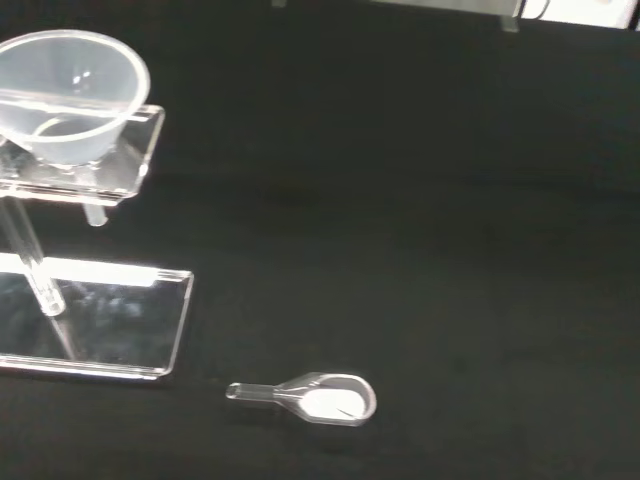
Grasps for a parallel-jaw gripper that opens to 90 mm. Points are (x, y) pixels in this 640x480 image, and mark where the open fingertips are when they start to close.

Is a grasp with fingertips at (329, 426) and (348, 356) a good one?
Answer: Yes

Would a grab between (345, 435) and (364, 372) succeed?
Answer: Yes

